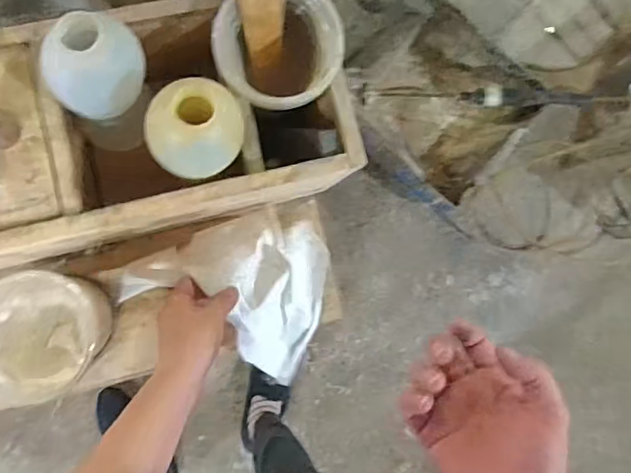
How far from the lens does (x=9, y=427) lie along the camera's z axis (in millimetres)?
1099

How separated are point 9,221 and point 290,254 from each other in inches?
12.15

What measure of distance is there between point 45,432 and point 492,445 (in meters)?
1.022

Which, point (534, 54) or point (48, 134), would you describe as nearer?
point (48, 134)

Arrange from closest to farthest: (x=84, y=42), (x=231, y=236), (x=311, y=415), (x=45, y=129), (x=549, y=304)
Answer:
1. (x=84, y=42)
2. (x=45, y=129)
3. (x=231, y=236)
4. (x=311, y=415)
5. (x=549, y=304)

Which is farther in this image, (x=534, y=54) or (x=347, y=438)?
(x=534, y=54)

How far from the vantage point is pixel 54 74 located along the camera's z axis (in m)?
0.411

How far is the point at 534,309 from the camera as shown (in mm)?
1372

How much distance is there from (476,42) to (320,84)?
865 millimetres

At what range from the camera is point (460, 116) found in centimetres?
131.2

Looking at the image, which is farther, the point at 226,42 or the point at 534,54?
the point at 534,54

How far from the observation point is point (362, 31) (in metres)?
1.328

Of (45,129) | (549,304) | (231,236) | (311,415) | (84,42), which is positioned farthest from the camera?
(549,304)

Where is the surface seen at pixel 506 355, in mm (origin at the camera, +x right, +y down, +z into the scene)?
(124, 77, 385)

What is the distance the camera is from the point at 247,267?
582 mm

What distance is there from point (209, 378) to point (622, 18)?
1.337 m

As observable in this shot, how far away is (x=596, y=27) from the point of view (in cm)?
142.7

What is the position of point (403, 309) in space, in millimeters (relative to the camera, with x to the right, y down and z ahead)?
(199, 165, 1317)

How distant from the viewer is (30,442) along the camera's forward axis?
3.612ft

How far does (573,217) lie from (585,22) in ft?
1.672

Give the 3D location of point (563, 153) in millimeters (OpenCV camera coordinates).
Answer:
(564, -194, 1311)

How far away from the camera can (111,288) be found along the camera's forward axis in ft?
2.037

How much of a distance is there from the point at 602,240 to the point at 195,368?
122.5cm
